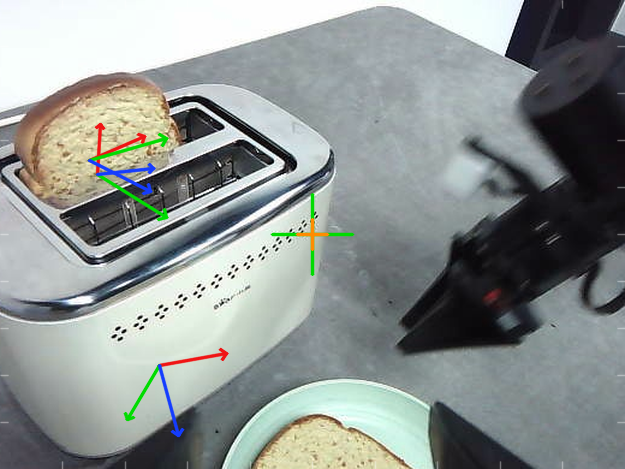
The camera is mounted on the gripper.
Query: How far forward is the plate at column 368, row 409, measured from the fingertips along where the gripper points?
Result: Measured along the approach axis, the fingertips are short of the plate at column 368, row 409 by 29.2 cm.
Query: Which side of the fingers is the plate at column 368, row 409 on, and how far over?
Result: Measured left/right from the fingertips, the plate at column 368, row 409 sits 4.2 cm to the right.
